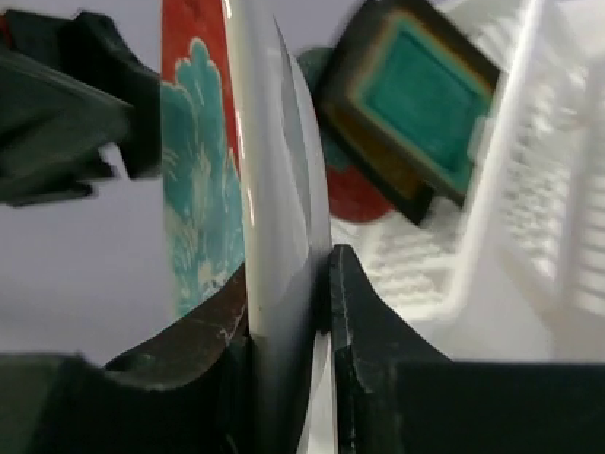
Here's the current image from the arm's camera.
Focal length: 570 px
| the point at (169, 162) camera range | 0.26 metres |
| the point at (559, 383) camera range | 0.03 metres |
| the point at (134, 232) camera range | 0.78 metres |
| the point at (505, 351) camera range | 0.37 metres |
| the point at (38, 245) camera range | 0.73 metres |
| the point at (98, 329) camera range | 0.79 metres |
